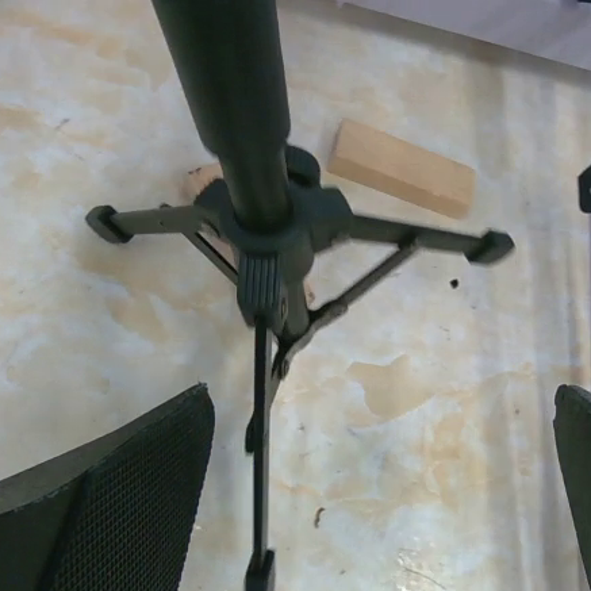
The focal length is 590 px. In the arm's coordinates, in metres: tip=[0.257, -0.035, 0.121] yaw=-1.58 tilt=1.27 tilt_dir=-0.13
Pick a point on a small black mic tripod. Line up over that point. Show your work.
Small black mic tripod: at (280, 217)
Where the gripper would land: (289, 460)
Gap right in the image ≈ -0.031 m
Gap up in the image ≈ 0.042 m
Image right, in the arm's axes = (cos(yaw), sin(yaw)) = (cos(-1.58), sin(-1.58)) = (-0.009, -1.000)
Image up, in the arm's axes = (-sin(yaw), cos(yaw)) = (1.000, -0.009)
Move = gap right × image right + gap up × image up = -0.031 × (-0.009, -1.000) + 0.042 × (1.000, -0.009) = (0.042, 0.031) m
Goal = tip + move = (0.257, -0.035) + (0.042, 0.031) = (0.299, -0.004) m
Length of the move = √(0.042² + 0.031²) = 0.052 m
Lined up before moving (within 0.02 m)? 0.052 ≥ 0.02, so no
